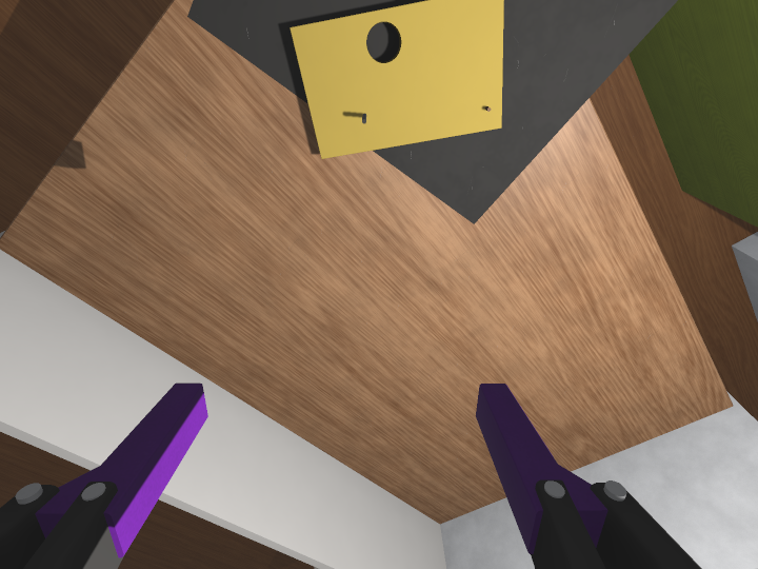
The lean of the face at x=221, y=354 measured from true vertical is 90 deg.
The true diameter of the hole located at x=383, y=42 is 4cm.
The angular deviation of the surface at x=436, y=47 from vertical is 90 deg.
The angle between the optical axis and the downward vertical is 33 deg.
